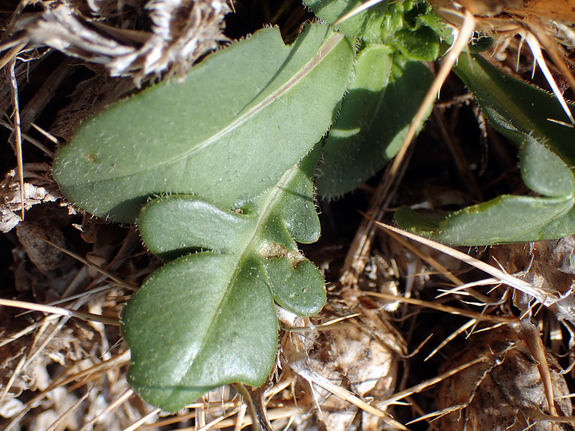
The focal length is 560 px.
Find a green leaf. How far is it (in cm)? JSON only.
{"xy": [211, 125], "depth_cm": 7.4}
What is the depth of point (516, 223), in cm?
7.2
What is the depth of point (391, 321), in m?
0.100
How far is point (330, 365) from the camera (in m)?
0.093
